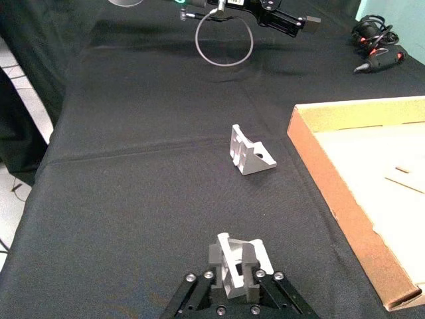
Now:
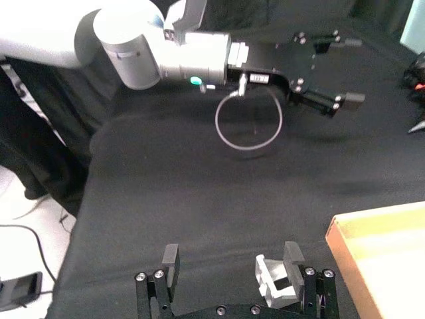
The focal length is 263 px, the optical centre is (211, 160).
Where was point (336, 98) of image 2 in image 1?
[299, 18]
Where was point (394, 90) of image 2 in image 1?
[344, 45]
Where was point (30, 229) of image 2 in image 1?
out of view
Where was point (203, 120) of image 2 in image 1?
[180, 54]
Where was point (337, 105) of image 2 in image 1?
[300, 23]
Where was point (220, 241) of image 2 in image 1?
[198, 134]
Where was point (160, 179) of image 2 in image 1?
[140, 92]
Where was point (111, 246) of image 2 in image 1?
[95, 136]
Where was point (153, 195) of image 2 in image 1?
[134, 102]
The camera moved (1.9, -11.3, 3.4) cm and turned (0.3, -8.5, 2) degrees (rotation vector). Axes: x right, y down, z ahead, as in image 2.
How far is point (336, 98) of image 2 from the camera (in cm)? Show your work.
In image 1: (299, 18)
Lens distortion: small
Without the rotation = (299, 18) rotated by (-0.3, 8.5, -2) degrees = (339, 7)
Disparity in y = 7 − 98 = -91 px
Pixels from centre = 7 − 160 = -153 px
Depth = (focal length × move down − pixels from centre × move ahead) / disparity = (263 × (-11.3) − (-153) × 3.4) / (-91) = (-2971.9 − (-520.2)) / (-91) = -2451.7 / (-91) = 26.9 cm
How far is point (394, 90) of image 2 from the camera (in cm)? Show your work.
In image 1: (344, 45)
Lens distortion: small
Without the rotation = (344, 45) rotated by (-0.3, 8.5, -2) degrees = (392, 30)
Disparity in y = 30 − 90 = -60 px
Pixels from centre = 30 − 160 = -130 px
Depth = (focal length × move down − pixels from centre × move ahead) / disparity = (263 × (-11.3) − (-130) × 3.4) / (-60) = (-2971.9 − (-442)) / (-60) = -2529.9 / (-60) = 42.2 cm
